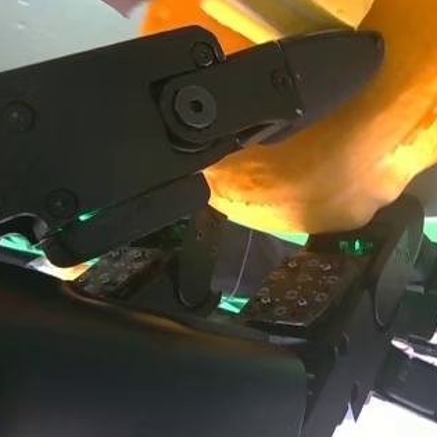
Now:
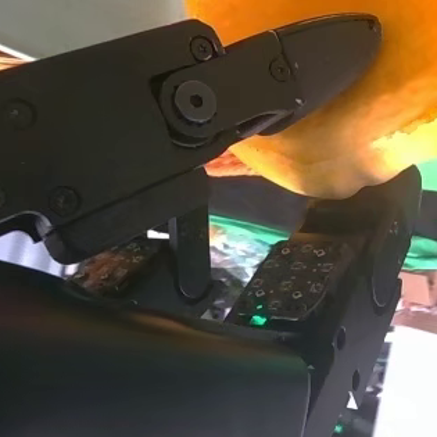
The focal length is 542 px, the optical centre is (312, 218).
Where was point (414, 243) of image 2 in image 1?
hidden
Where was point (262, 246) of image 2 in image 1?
hidden
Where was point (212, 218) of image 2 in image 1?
hidden
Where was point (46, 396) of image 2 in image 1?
on the gripper
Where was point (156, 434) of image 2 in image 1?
on the gripper
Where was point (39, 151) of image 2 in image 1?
on the gripper
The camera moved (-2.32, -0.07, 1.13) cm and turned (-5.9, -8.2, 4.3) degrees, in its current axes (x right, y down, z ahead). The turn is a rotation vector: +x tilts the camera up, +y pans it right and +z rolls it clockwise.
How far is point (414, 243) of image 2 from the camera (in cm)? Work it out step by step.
In image 1: hidden, so can't triangulate
Estimated depth ~ 115.8 cm
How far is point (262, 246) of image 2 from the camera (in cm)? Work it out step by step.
In image 1: hidden, so can't triangulate
Estimated depth ~ 103.8 cm
